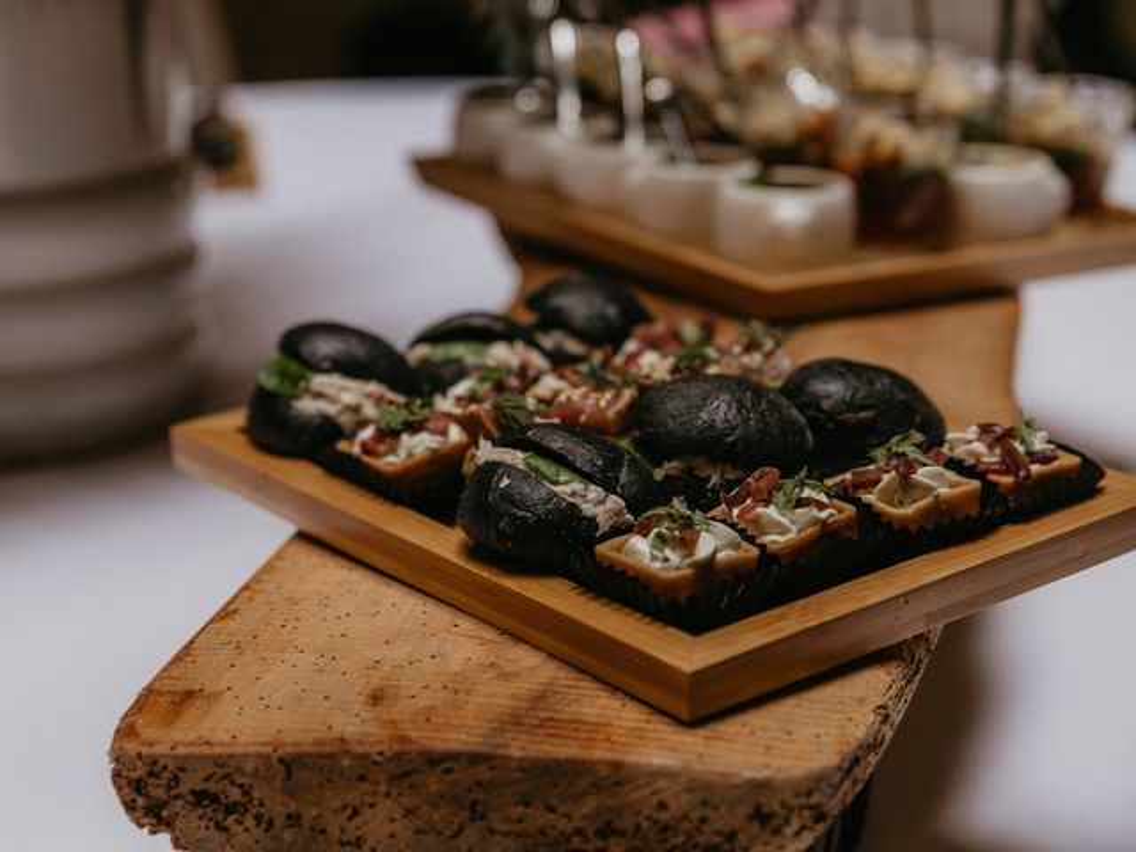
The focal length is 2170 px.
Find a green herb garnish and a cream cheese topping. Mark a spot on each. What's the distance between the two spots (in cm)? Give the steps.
Green herb garnish: at (670, 524), depth ≈ 64.6 cm
Cream cheese topping: at (680, 560), depth ≈ 62.8 cm
Offset in the image plane ≈ 1.0 cm
Depth offset = 64.6 - 62.8 = 1.8 cm
Distance = sqrt(offset in the image plane^2 + depth offset^2) = sqrt(1.0^2 + 1.8^2) = 2.1 cm
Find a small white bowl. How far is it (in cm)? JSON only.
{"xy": [787, 219], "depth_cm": 95.9}
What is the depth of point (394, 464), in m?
0.73
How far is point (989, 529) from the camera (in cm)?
69.1
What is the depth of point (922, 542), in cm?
67.5
